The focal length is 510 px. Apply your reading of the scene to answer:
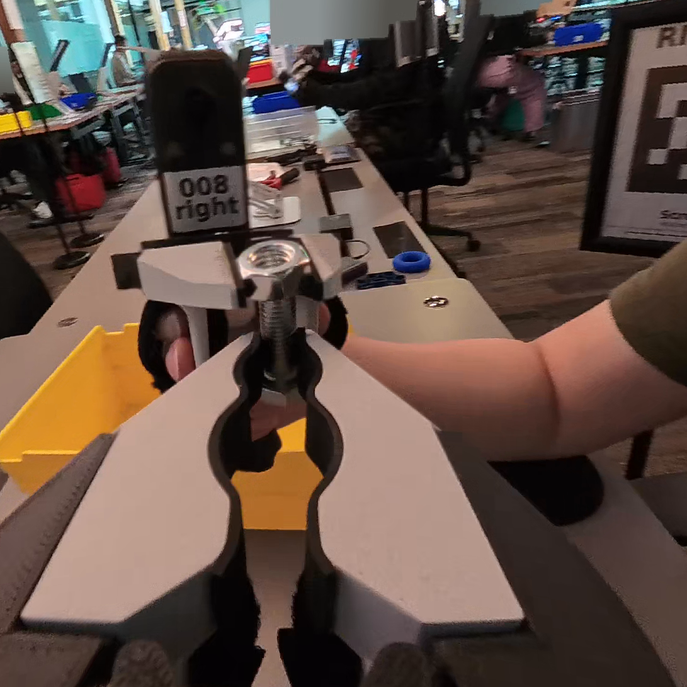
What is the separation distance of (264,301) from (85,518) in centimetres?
6.9

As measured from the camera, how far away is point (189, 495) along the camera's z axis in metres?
0.078

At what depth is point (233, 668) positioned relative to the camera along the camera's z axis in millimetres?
307

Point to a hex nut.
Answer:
(271, 262)

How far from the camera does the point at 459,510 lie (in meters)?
0.080

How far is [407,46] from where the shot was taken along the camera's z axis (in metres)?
1.794

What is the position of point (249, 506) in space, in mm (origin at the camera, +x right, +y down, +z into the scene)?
(-78, 134, 393)

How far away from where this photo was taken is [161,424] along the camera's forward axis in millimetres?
93

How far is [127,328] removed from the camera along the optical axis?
1.759 ft

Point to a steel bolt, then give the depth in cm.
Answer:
(276, 332), 12.9 cm

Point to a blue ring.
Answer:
(410, 261)

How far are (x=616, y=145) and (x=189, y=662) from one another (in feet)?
2.603

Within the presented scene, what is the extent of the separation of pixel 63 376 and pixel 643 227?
2.572ft

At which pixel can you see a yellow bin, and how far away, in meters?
(72, 404), 0.472 meters

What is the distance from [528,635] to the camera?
0.063 m

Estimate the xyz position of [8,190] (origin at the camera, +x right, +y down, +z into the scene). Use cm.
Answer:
(-323.1, -144.0, 462.4)

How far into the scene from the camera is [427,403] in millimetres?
387
